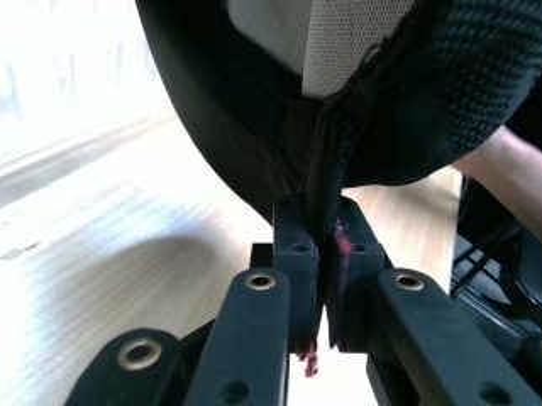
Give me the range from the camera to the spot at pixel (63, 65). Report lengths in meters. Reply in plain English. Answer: From the lens, the spot at pixel (63, 65) is about 0.225 m away.
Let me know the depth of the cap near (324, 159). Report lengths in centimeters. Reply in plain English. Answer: Measured from the camera, the cap near (324, 159) is 8.1 cm away.
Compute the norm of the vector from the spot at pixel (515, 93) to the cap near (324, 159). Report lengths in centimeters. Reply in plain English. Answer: The direct distance between the spot at pixel (515, 93) and the cap near (324, 159) works out to 4.0 cm.
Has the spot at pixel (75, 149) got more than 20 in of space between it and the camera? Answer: no
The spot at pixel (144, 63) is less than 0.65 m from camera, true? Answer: yes
